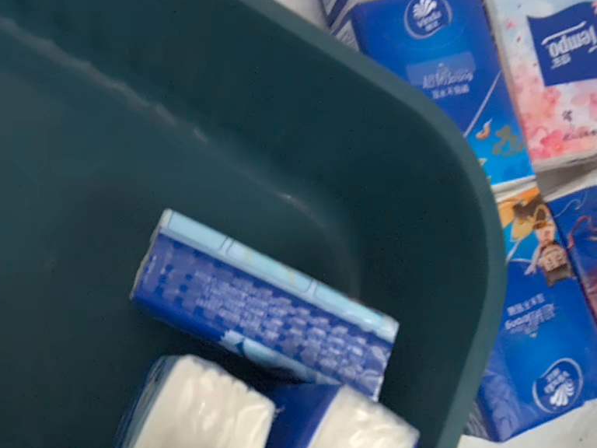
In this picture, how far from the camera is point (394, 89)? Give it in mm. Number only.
158
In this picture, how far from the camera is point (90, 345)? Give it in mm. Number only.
168
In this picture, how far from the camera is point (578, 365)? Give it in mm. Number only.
207
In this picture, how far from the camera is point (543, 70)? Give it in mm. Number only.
227
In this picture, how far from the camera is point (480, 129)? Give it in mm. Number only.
210
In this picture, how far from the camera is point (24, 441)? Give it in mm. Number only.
154
